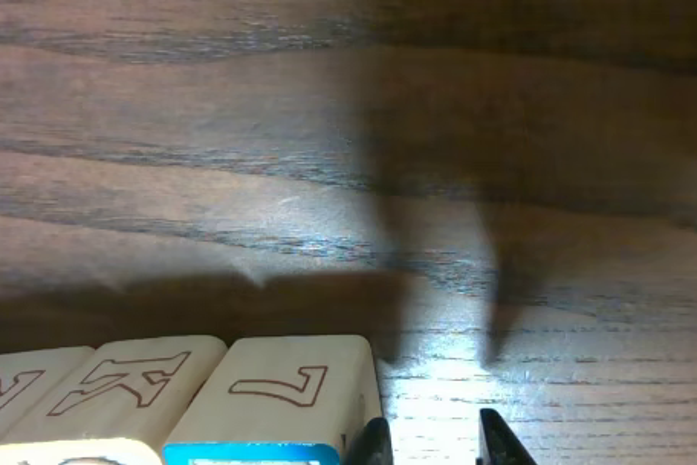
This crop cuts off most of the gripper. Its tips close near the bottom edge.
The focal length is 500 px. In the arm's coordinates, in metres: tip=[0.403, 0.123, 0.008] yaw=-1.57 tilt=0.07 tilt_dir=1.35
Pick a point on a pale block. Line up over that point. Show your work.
Pale block: at (288, 403)
Where the gripper would land: (424, 398)
Gap right in the image ≈ -0.022 m
Gap up in the image ≈ 0.015 m
Image right, in the arm's axes = (cos(yaw), sin(yaw)) = (cos(-1.57), sin(-1.57)) = (0.001, -1.000)
Image up, in the arm's axes = (-sin(yaw), cos(yaw)) = (1.000, 0.001)
Move = gap right × image right + gap up × image up = -0.022 × (0.001, -1.000) + 0.015 × (1.000, 0.001) = (0.015, 0.022) m
New position = tip + move = (0.403, 0.123) + (0.015, 0.022) = (0.418, 0.145) m
Length of the move = √(0.015² + 0.022²) = 0.027 m
Lined up already (within 0.02 m)? 0.027 ≥ 0.02, so no
